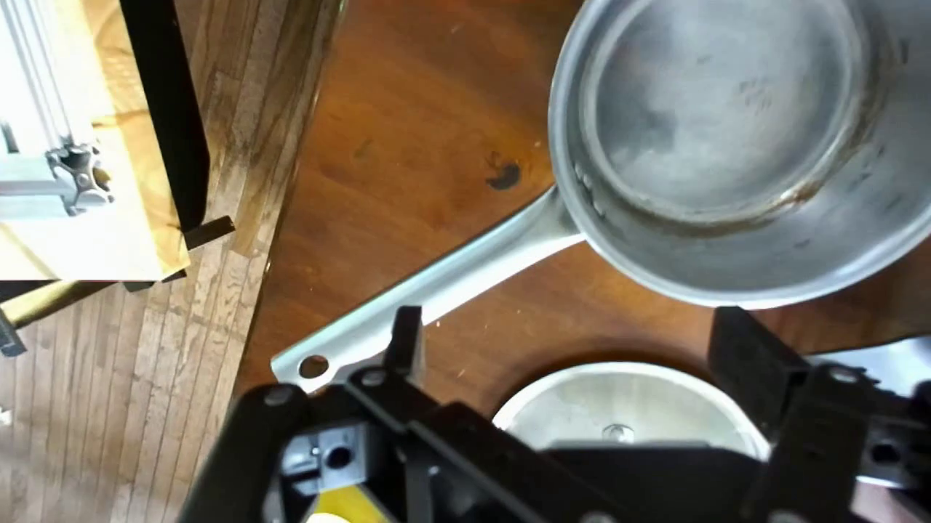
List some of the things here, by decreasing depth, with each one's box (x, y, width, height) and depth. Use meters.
- silver pot lid: [492, 362, 277, 96]; 0.339 m
- wooden board: [0, 0, 190, 280]; 0.338 m
- wooden board: [238, 0, 693, 415]; 0.298 m
- metal saucepan: [272, 0, 659, 391]; 0.270 m
- shiny metal utensil: [807, 336, 124, 61]; 0.258 m
- shiny metal utensil: [271, 189, 312, 203]; 0.228 m

